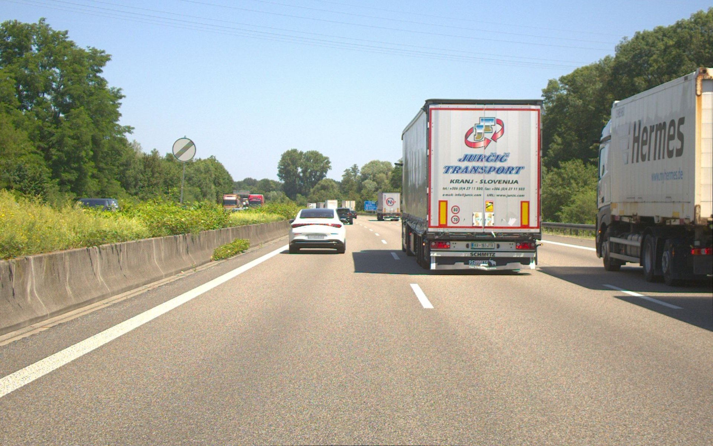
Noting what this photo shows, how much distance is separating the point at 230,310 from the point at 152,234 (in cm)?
704

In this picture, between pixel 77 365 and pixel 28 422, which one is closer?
pixel 28 422

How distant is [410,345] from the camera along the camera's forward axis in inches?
554

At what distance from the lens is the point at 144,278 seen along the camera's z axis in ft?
77.1

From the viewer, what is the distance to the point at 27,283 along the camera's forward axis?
16060 millimetres

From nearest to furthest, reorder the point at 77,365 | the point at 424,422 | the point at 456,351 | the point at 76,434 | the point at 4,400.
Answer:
the point at 76,434 < the point at 424,422 < the point at 4,400 < the point at 77,365 < the point at 456,351

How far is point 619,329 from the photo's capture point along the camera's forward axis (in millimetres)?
16106

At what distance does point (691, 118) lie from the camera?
76.5 ft

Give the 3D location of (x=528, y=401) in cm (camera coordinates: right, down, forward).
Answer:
(137, 143, 1001)

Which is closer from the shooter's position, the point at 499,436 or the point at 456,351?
the point at 499,436

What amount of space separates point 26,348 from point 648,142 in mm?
16745

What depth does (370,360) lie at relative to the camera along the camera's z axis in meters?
12.7

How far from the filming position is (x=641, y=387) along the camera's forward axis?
429 inches

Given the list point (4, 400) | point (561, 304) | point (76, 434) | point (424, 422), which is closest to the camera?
point (76, 434)

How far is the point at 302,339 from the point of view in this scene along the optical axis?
1467cm

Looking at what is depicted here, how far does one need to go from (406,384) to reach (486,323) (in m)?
6.01

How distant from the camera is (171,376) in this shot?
11.4 m

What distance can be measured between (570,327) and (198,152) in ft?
81.7

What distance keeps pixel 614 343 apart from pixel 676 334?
1.39 metres

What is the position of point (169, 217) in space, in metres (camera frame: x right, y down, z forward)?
(-4.06, -0.01, 27.99)

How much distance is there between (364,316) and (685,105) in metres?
9.10

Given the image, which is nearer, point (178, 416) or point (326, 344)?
point (178, 416)

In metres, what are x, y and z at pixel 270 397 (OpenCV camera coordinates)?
(-0.67, 1.44, 10.26)
